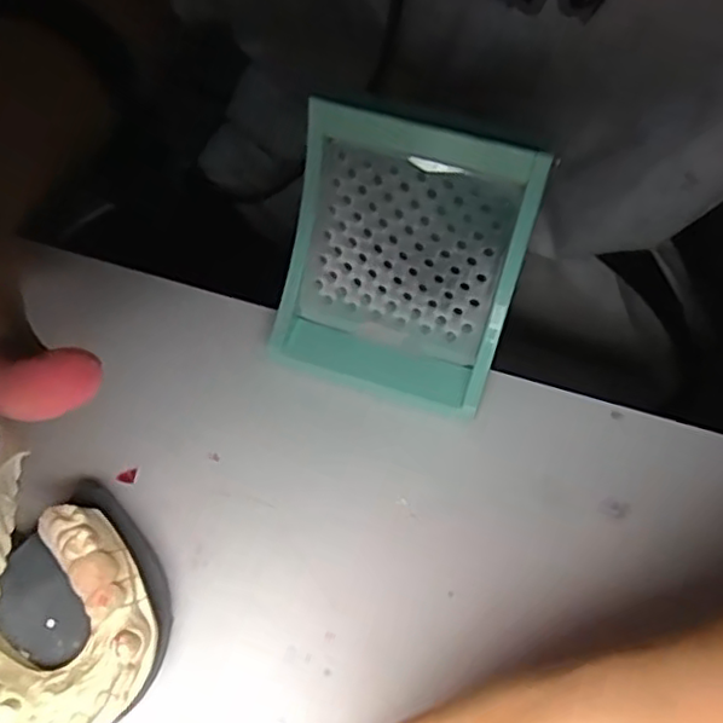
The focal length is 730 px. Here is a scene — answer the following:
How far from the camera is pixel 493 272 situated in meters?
0.24

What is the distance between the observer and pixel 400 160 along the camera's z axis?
234 mm

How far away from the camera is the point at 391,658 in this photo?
22.6 centimetres

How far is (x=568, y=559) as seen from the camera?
23.4 cm

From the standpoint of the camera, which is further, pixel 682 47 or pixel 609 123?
pixel 609 123

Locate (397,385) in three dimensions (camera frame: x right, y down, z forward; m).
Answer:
(0.012, 0.008, 0.256)

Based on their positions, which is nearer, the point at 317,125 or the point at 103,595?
the point at 103,595

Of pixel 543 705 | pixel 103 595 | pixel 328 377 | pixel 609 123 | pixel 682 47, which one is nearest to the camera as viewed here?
pixel 543 705

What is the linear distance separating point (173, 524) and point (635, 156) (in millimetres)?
268

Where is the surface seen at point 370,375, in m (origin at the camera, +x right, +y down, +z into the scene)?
(0.003, 0.005, 0.260)

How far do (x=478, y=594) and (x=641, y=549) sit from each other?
0.176ft

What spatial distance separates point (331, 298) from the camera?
0.26 metres

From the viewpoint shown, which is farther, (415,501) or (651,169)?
(651,169)

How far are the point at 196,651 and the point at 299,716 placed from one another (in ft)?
0.12

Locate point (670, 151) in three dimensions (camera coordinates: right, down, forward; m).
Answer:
(0.136, -0.093, 0.324)

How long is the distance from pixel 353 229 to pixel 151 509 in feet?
0.38

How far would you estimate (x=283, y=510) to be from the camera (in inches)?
9.63

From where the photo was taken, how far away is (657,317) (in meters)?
0.46

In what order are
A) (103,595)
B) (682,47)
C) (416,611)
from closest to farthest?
(103,595) → (416,611) → (682,47)

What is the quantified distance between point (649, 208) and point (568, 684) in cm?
27.2

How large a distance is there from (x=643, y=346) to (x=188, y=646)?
32.7cm

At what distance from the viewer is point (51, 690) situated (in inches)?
8.08

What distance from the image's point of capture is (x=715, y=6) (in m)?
0.31
